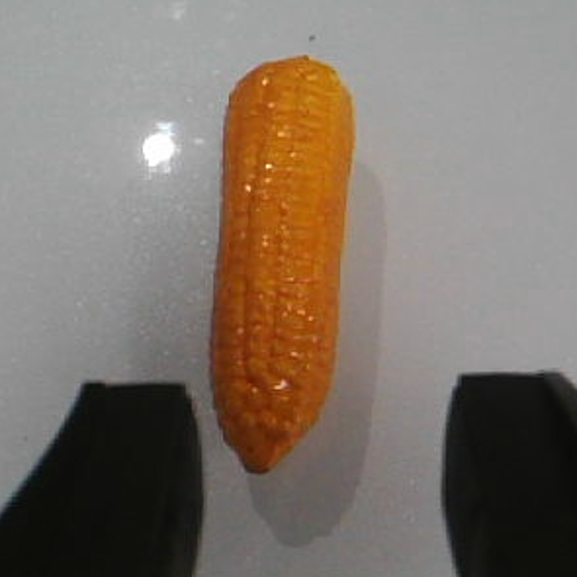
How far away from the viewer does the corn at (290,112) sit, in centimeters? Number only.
31
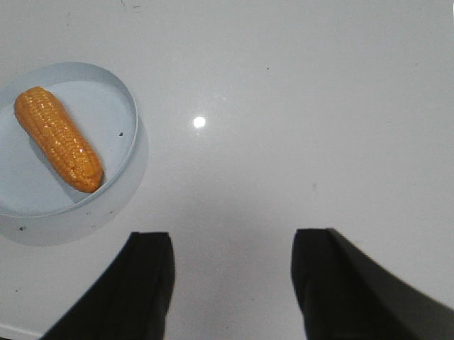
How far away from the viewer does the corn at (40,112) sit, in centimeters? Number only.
35
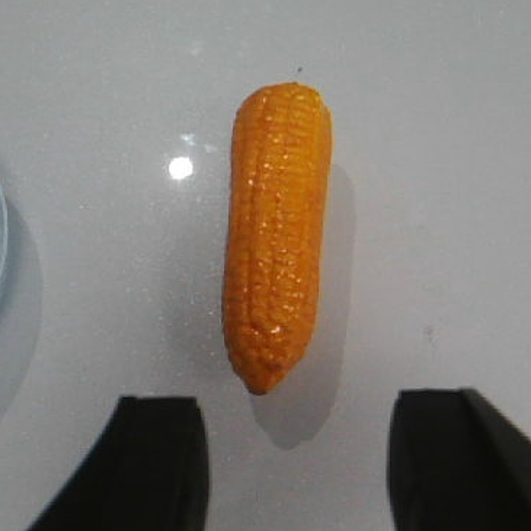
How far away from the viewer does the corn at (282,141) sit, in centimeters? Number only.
30
